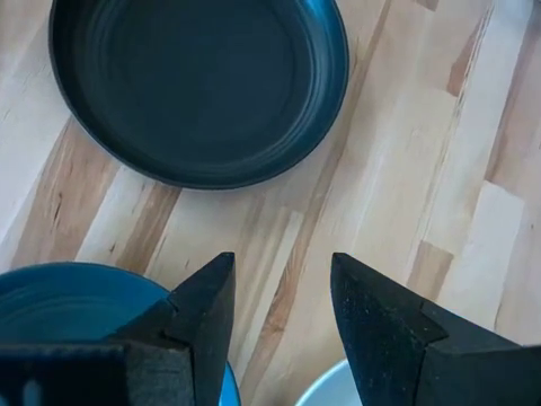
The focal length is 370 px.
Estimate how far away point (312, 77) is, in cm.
27.2
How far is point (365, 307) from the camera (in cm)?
8.1
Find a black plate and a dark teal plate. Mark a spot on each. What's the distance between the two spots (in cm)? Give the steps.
Black plate: at (203, 80), depth ≈ 26.0 cm
Dark teal plate: at (68, 300), depth ≈ 21.8 cm
Difference in the image plane ≈ 16.5 cm
Depth difference = 26.0 - 21.8 = 4.2 cm
Total distance = √(difference in the image plane² + depth difference²) = √(16.5² + 4.2²) = 17.0 cm
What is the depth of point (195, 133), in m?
0.25
